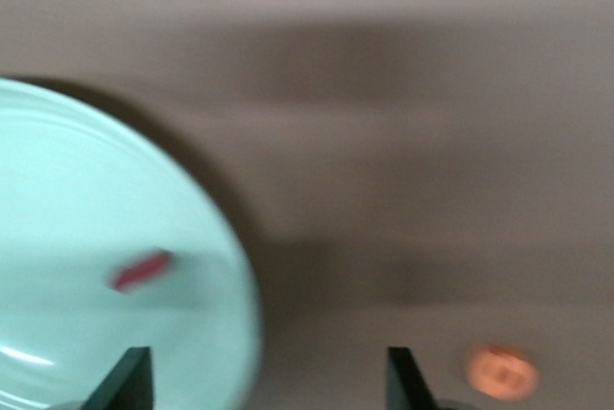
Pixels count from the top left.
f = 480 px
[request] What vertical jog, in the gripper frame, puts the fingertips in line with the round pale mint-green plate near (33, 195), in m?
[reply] up by 0.054
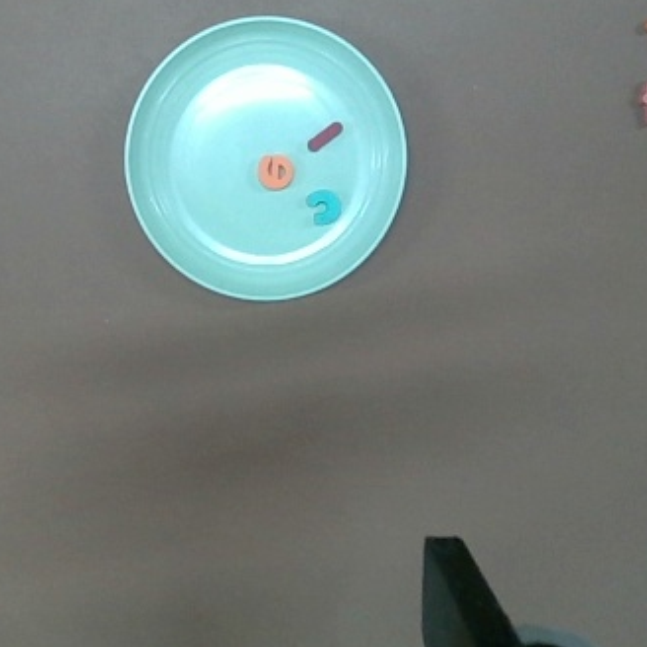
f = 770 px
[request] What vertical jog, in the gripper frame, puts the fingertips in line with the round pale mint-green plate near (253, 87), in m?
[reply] up by 0.154
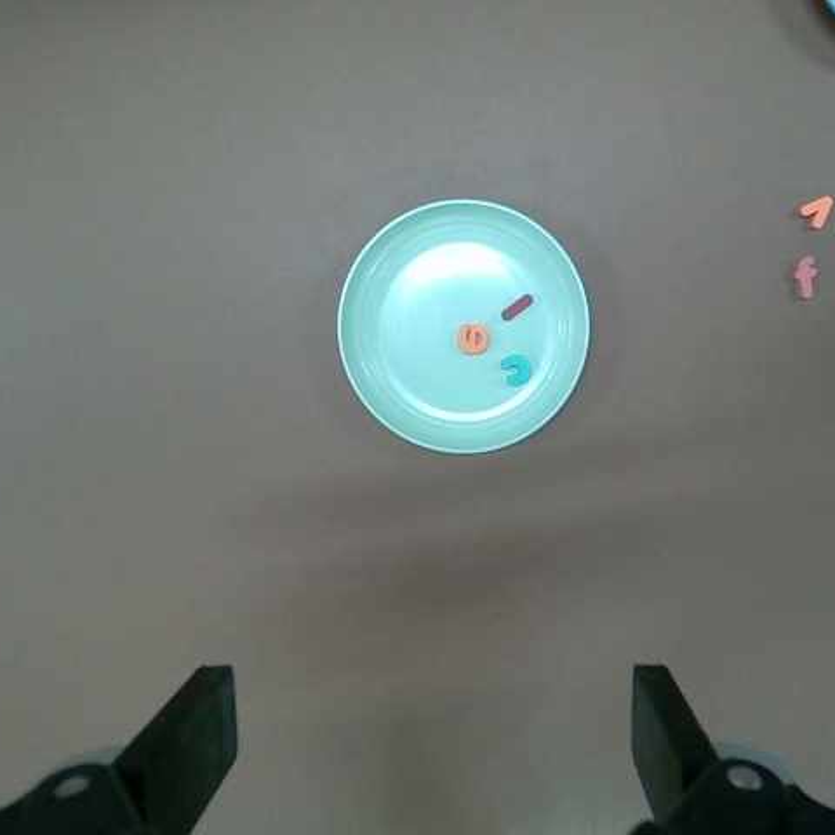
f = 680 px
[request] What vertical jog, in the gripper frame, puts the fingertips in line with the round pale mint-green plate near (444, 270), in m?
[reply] up by 0.152
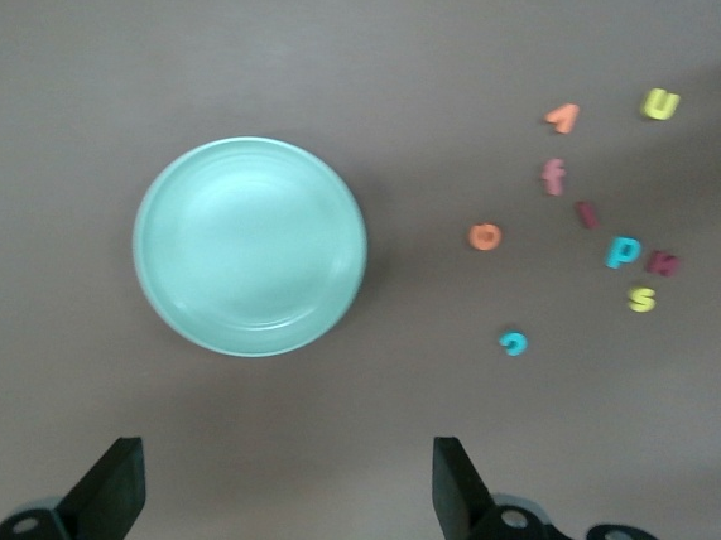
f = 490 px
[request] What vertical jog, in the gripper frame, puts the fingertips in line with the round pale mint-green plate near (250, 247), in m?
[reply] up by 0.051
